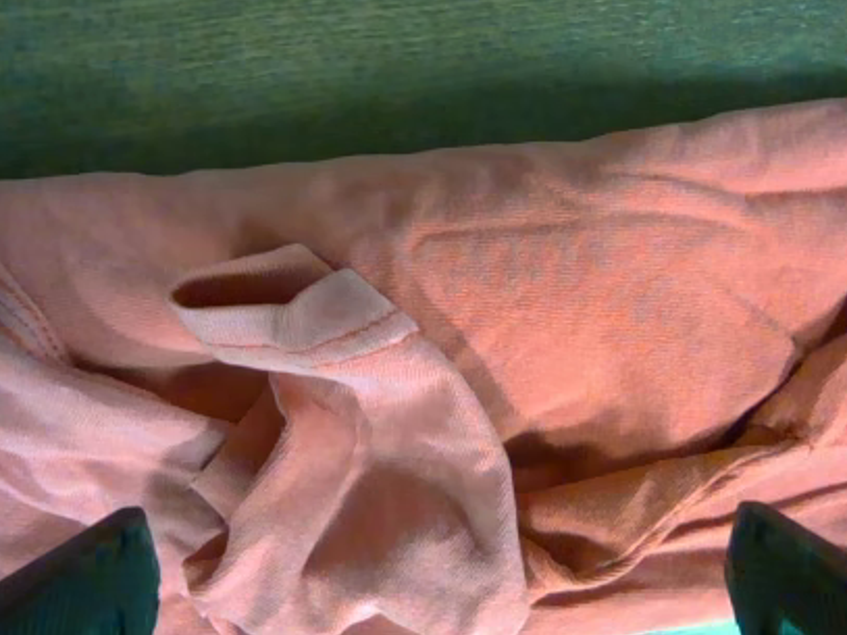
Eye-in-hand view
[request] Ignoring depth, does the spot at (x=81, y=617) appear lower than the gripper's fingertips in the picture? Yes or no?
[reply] yes
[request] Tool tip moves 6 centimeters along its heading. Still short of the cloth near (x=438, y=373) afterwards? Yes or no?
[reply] no
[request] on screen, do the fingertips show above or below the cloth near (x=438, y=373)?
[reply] below
